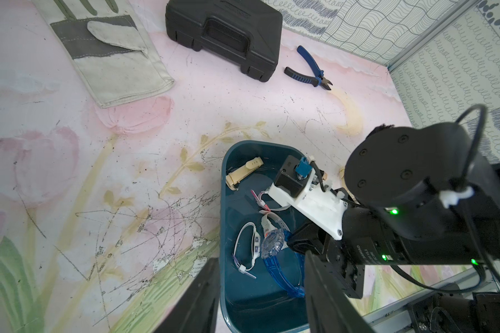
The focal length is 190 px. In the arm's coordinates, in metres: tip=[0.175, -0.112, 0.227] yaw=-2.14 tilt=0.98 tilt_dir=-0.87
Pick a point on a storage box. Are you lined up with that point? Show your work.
Storage box: pixel (254, 305)
Where the gripper would land if lowered vertically: (204, 261)
Offset right in the picture ≈ 0.077 m
Offset up in the picture ≈ -0.055 m
Picture right, in the arm's axes = (cos(yaw), sin(yaw)) = (cos(-2.14), sin(-2.14)) = (-0.539, -0.842)
Picture up, in the arm's axes = (-sin(yaw), cos(yaw)) = (0.842, -0.539)
Move = offset right × picture right + offset up × picture up = 0.077 × (-0.539, -0.842) + (-0.055) × (0.842, -0.539) = (-0.088, -0.035) m
Target = tip + move = (0.175, -0.112) + (-0.088, -0.035) = (0.087, -0.147) m
Distance to move = √((-0.088)² + (-0.035)²) = 0.095 m
Lined up (within 0.02 m)? 0.095 ≥ 0.02, so no
